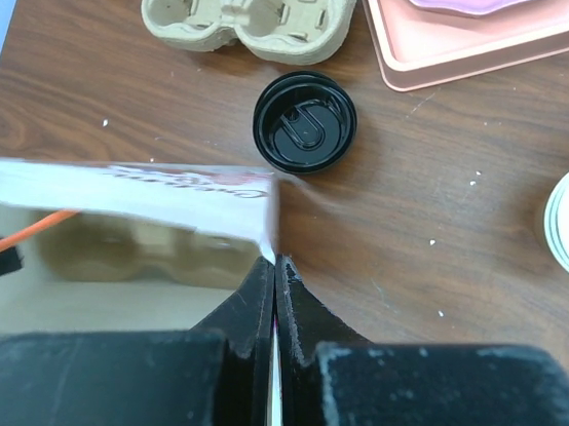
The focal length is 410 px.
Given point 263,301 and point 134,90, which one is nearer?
point 263,301

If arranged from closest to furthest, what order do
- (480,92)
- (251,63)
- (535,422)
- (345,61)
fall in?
(535,422), (480,92), (345,61), (251,63)

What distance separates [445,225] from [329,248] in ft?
0.362

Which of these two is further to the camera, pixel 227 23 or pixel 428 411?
pixel 227 23

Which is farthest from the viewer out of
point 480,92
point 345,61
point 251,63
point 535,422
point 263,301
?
point 251,63

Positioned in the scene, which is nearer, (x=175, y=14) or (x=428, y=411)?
(x=428, y=411)

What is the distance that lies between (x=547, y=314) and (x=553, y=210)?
134 mm

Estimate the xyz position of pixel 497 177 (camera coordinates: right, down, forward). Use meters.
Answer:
(0.189, -0.032, 0.358)

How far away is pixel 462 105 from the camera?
0.370 m

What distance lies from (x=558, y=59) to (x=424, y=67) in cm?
11.5

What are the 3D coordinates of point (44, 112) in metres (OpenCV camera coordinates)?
(-0.324, -0.136, 0.538)

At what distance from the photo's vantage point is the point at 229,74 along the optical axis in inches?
17.71

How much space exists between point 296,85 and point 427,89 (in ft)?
0.412

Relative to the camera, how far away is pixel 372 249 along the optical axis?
15.30 inches

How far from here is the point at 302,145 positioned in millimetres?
362

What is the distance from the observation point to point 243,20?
0.381 m

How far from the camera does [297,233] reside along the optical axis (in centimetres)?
41.4

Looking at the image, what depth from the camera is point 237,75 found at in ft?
1.464

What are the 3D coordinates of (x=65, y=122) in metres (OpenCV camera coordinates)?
(-0.289, -0.119, 0.525)

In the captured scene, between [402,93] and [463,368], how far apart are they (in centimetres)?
39.0

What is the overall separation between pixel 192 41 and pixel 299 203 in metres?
0.190

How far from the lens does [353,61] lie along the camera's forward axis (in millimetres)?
405

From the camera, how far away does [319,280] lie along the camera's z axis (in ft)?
1.323
